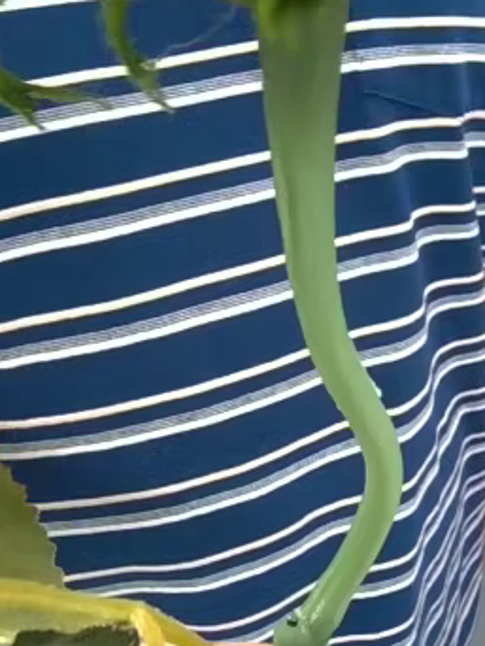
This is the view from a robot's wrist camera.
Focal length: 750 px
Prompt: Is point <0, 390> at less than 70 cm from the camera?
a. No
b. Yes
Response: b

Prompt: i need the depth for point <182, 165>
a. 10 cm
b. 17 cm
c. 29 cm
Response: c

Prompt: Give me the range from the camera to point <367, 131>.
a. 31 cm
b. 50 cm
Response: a

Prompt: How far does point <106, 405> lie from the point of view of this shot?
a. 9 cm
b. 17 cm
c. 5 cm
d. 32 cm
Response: d

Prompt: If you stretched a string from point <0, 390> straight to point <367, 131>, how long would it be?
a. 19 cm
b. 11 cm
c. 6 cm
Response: a

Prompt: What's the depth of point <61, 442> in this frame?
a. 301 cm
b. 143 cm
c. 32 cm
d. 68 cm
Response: c

